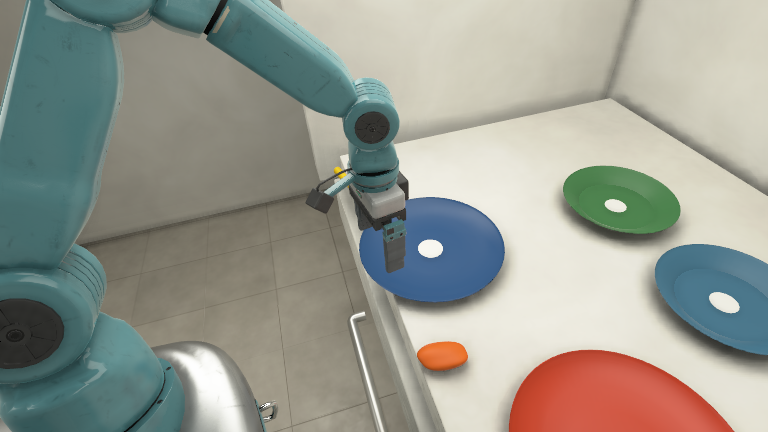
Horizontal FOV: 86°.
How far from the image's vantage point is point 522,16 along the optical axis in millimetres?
1186

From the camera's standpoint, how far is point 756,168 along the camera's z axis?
3.398 ft

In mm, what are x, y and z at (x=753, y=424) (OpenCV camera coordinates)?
(563, 318, 626)

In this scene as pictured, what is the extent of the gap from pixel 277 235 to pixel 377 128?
167.0 cm

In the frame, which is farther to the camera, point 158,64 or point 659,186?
point 158,64

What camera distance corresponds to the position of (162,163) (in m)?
1.937

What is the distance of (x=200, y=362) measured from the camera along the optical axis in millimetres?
530

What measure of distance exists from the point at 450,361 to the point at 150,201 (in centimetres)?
187.9

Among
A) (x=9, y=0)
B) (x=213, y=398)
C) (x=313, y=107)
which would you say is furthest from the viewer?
(x=9, y=0)

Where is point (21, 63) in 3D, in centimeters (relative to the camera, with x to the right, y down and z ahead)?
(-28.7, -12.1, 32.5)

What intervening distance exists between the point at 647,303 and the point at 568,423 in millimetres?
312

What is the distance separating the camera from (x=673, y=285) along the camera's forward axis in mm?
814

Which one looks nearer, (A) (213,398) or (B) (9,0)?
(A) (213,398)

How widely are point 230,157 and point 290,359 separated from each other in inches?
40.69

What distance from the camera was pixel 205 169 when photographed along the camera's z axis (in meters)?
2.018

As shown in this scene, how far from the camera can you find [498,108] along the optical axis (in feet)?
4.491

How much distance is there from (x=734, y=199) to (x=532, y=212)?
0.486 metres

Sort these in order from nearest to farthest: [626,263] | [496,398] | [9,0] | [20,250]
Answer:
[20,250] < [496,398] < [626,263] < [9,0]

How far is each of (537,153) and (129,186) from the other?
1834mm

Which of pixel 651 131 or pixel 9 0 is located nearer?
pixel 651 131

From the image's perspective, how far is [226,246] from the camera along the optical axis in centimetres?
201.3

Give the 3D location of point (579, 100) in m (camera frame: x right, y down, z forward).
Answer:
(0.688, -0.407, 1.445)

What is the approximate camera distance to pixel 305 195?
227.1cm
